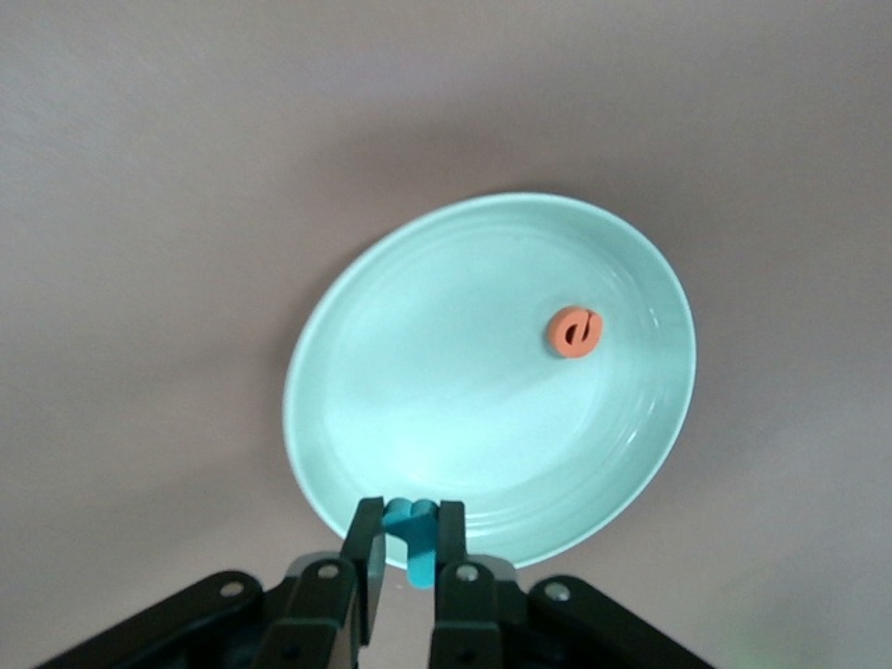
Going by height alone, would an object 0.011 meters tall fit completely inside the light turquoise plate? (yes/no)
Yes.
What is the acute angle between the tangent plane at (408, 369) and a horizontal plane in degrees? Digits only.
2
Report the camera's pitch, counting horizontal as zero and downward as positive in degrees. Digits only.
65
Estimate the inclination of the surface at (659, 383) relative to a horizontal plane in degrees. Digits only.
39
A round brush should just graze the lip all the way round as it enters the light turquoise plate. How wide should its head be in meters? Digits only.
0.185
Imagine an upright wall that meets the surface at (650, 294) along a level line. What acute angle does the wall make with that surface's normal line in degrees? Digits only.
46
